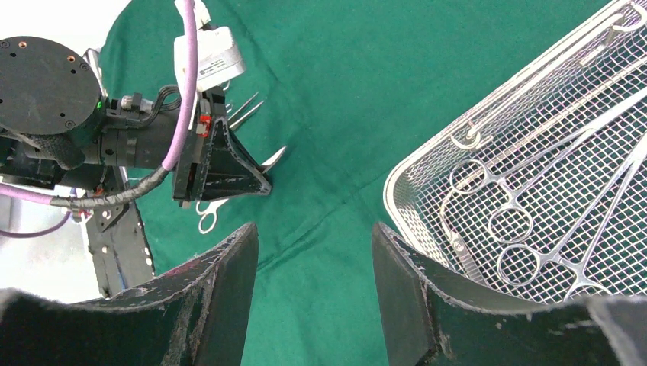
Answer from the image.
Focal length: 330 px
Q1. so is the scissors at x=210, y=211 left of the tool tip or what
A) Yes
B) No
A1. A) Yes

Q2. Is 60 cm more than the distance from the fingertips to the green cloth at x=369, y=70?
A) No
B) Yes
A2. B) Yes

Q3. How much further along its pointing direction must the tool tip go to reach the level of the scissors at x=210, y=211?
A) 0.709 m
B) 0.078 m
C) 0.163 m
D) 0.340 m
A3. C) 0.163 m

